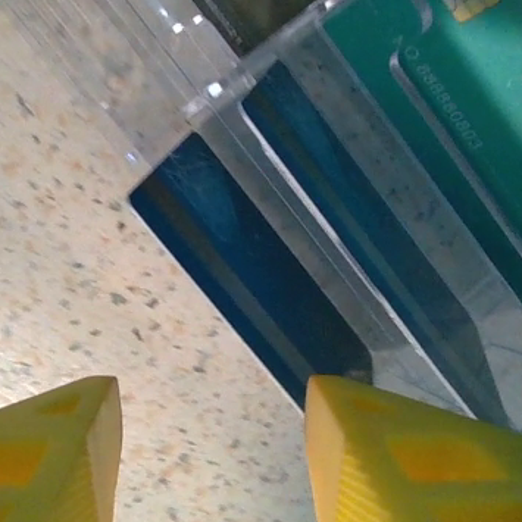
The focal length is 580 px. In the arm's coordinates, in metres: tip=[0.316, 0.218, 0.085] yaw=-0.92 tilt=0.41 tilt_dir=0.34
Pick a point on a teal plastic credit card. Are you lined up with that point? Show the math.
Teal plastic credit card: at (521, 63)
Where the gripper would land: (178, 294)
Error right in the picture ~ 0.053 m
Error up in the picture ~ 0.055 m
Picture right, in the arm's axes = (cos(yaw), sin(yaw)) = (cos(-0.92), sin(-0.92)) = (0.606, -0.796)
Picture up, in the arm's axes = (-sin(yaw), cos(yaw)) = (0.796, 0.606)
Move = error right * picture right + error up * picture up = 0.053 * (0.606, -0.796) + 0.055 * (0.796, 0.606) = (0.076, -0.009) m
Goal = tip + move = (0.316, 0.218) + (0.076, -0.009) = (0.392, 0.209) m
Length of the move = sqrt(0.076**2 + (-0.009)**2) = 0.077 m
Lined up (within 0.02 m)? 0.077 >= 0.02, so no
